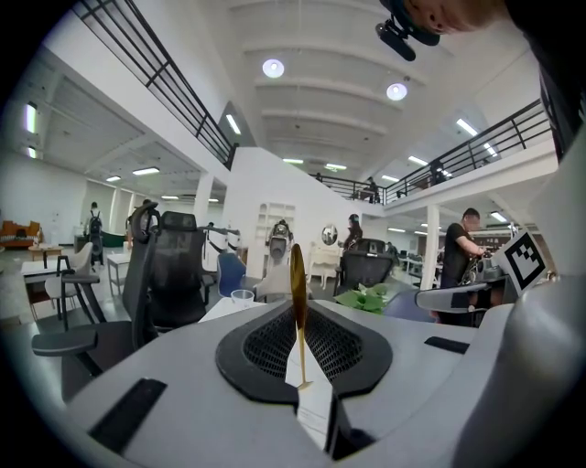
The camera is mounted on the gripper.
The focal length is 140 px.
[INFO] distance from camera to the spot at pixel (239, 202) (meters): 3.37
[INFO] measured distance the spot at pixel (195, 157) to the spot at pixel (378, 280) (meters): 3.49
[INFO] camera range gap the spot at pixel (216, 254) over the spot at pixel (378, 280) (meters): 1.07
[INFO] the spot at pixel (276, 135) z-depth (meters): 5.51
[INFO] the spot at pixel (195, 157) z distance from camera (meters): 2.12
